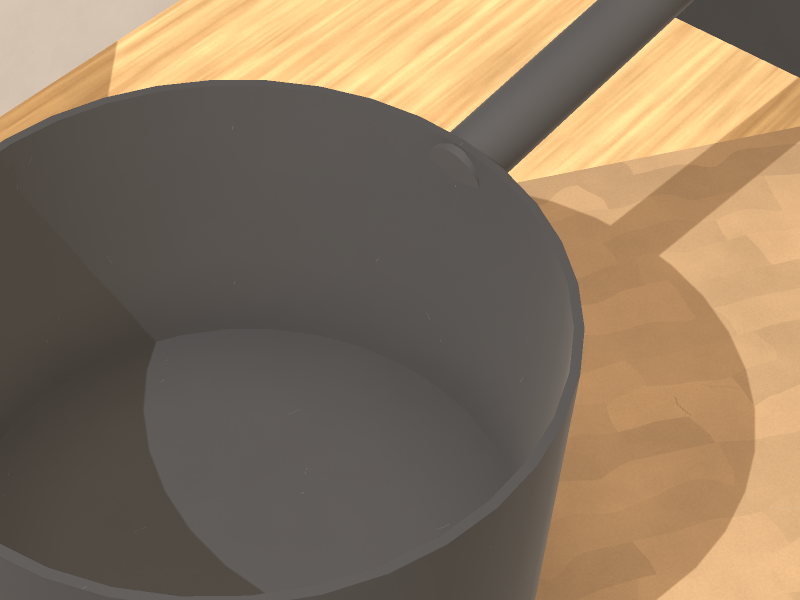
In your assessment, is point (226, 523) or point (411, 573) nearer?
point (411, 573)

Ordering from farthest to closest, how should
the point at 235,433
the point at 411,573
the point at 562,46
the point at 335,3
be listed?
the point at 335,3
the point at 235,433
the point at 562,46
the point at 411,573

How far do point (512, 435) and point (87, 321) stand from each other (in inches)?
5.99

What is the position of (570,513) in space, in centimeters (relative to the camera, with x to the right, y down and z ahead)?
(5.7, 7.2, 59.1)

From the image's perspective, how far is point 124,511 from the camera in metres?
0.580

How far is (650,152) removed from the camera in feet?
2.358

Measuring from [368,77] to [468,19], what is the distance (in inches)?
2.38

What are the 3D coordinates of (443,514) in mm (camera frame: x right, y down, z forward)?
(14, 71, 584)

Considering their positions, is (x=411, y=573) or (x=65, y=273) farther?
(x=65, y=273)

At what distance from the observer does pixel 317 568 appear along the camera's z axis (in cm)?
56.7

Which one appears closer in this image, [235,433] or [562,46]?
[562,46]

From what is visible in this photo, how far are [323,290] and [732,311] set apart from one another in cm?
15.6

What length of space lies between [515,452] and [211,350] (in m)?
0.119

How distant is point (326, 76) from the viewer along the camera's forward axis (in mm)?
746

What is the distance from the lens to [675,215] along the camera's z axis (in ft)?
2.274

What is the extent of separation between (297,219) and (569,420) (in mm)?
151

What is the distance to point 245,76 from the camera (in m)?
0.744

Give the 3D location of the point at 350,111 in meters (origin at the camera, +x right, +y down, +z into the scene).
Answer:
(-0.016, -0.060, 0.560)

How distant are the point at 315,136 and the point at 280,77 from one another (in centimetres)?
17.8

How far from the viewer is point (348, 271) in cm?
61.0

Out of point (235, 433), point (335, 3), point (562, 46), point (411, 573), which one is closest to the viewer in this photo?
point (411, 573)

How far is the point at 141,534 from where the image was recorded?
57.4cm

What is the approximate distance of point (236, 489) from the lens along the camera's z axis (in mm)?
588
